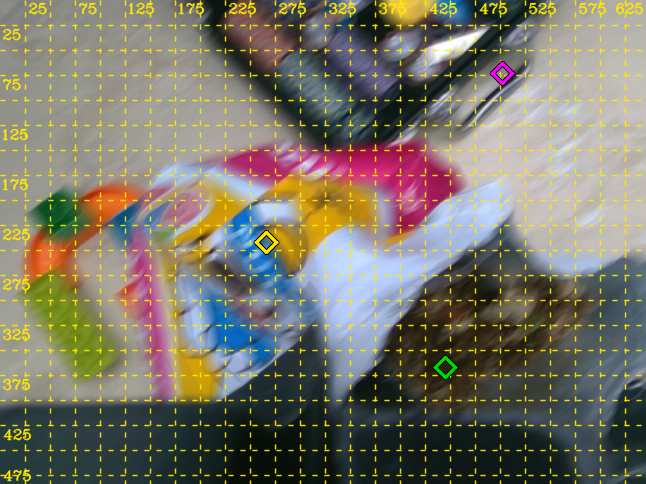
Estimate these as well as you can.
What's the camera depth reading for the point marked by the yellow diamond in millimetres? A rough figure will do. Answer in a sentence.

The distance between the lens and the point marked by the yellow diamond is 136 mm.

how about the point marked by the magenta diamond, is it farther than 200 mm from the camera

Yes.

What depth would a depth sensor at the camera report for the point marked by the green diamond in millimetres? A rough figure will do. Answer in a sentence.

Looking through the camera, the point marked by the green diamond is about 242 mm away.

